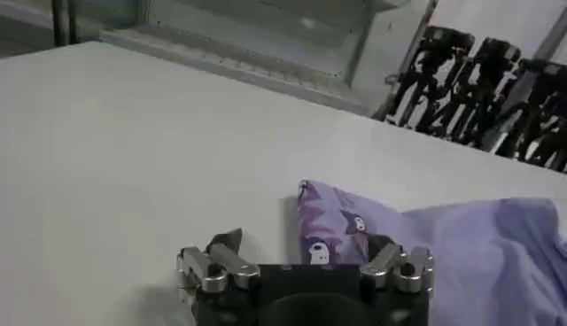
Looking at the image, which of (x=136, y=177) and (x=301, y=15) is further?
(x=301, y=15)

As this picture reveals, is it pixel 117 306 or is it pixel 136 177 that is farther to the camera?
pixel 136 177

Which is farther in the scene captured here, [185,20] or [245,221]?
[185,20]

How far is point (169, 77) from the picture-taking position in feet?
1.656

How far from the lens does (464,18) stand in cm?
148.3

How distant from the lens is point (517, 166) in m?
0.699

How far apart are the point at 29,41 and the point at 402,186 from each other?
1534 millimetres

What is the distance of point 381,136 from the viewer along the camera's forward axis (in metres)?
0.569

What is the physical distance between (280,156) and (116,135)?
18.3 centimetres

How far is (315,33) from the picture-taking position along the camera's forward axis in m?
1.259

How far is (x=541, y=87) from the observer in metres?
1.236

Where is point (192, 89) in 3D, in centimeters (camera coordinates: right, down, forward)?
(-15.4, -13.1, 49.1)

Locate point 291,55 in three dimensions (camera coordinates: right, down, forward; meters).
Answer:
(0.030, -0.496, 1.300)

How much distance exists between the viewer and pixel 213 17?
1208 mm

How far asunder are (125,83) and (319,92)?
0.698 m

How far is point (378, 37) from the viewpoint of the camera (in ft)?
3.682

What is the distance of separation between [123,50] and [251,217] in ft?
1.646

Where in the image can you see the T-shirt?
(442,244)
